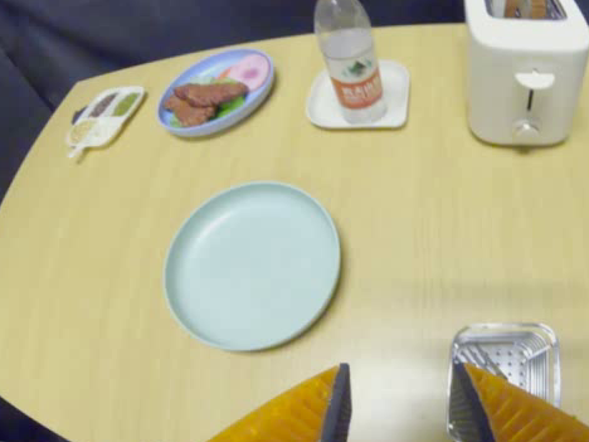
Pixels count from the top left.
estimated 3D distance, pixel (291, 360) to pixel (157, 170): 0.38 meters
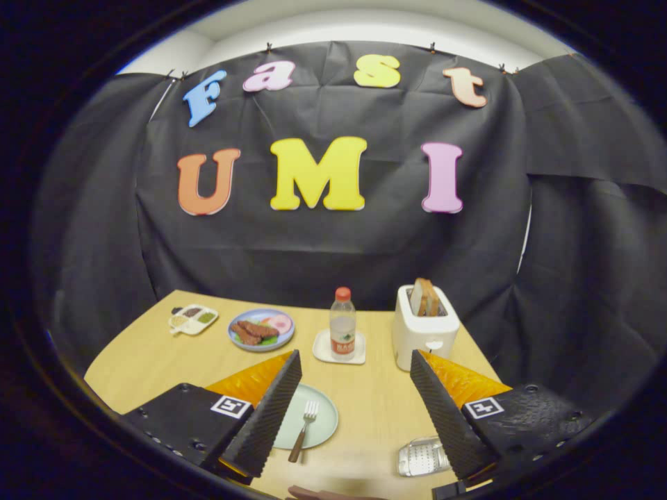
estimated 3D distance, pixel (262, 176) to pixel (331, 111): 0.39 meters
